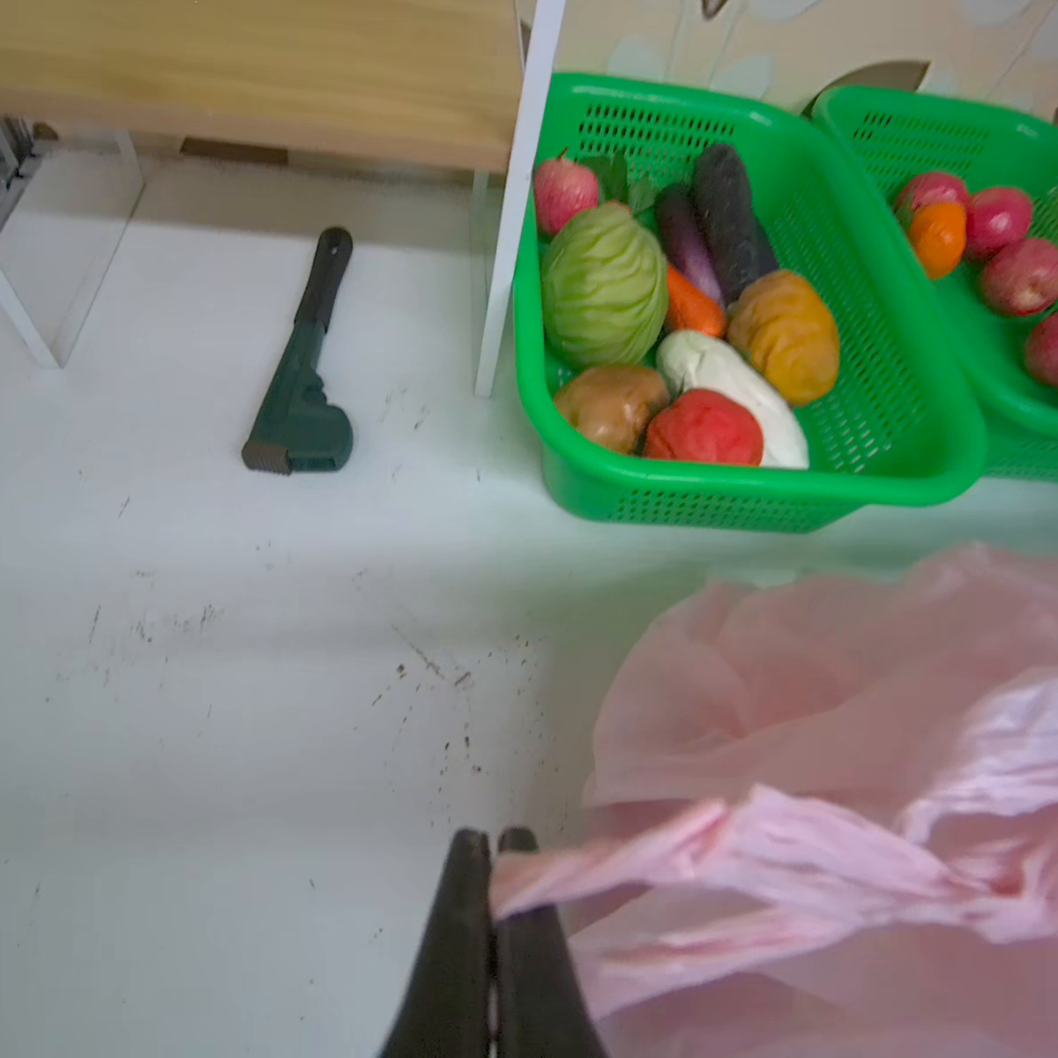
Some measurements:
> If a tape measure were stretched from the yellow fruit at column 781, row 328 to the handle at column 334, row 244, which way would it unroll in the image, right or left?
left
> To tow the handle toward the nearer side edge of the picture, do you pull it right?
no
> Which word wrongly describes where the yellow fruit at column 781, row 328 is relative to the orange at column 940, row 222, left or right?
right
> If the orange at column 940, row 222 swapped spots with whatever lies at the centre of the frame, would the centre item head right or left?
right
